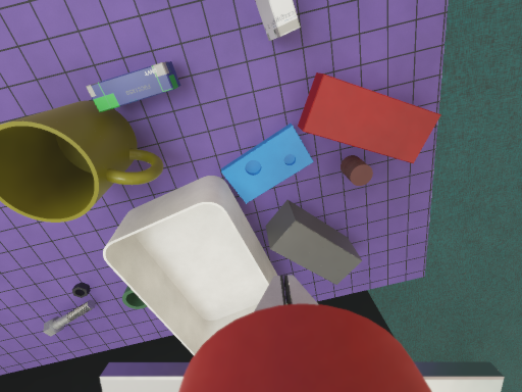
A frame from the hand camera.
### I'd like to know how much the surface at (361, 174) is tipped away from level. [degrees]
0

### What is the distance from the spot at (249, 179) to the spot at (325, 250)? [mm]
112

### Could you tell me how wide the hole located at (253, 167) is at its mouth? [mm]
17

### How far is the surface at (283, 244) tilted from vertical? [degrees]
89

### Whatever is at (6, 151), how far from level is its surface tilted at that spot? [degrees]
90

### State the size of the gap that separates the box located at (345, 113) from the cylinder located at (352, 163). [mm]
13

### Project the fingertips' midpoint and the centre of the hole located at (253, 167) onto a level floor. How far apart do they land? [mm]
6

